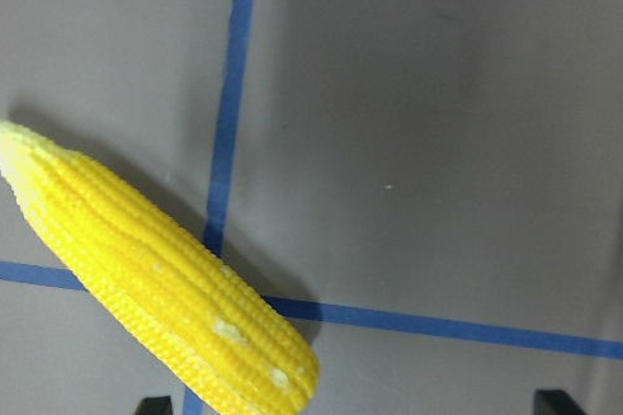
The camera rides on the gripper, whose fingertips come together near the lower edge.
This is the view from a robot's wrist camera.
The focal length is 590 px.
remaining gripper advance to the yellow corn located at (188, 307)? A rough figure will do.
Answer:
4 inches.
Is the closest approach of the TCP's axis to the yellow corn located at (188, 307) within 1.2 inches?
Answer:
No.
